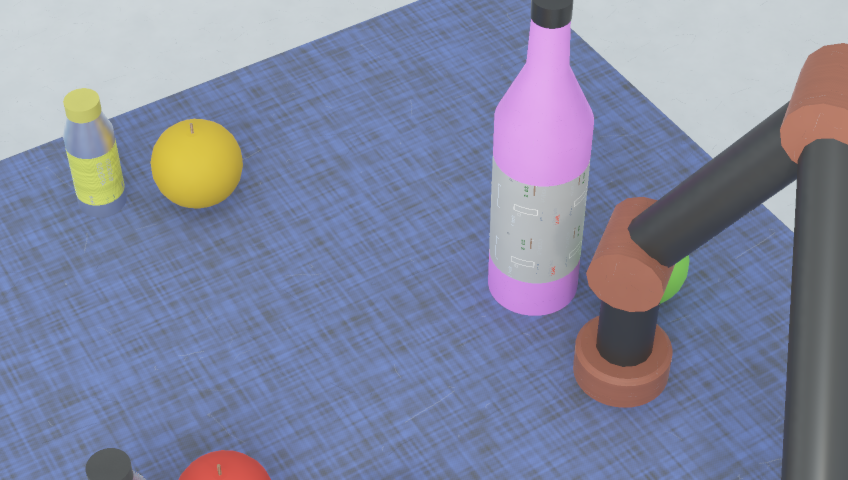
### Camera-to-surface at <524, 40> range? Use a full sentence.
Measured from the camera, the surface at <524, 40> is 1.56 m away.

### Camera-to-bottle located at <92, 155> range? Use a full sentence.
Measured from the camera, the bottle located at <92, 155> is 1.33 m away.

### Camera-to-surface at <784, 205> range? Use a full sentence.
Measured from the camera, the surface at <784, 205> is 2.44 m away.

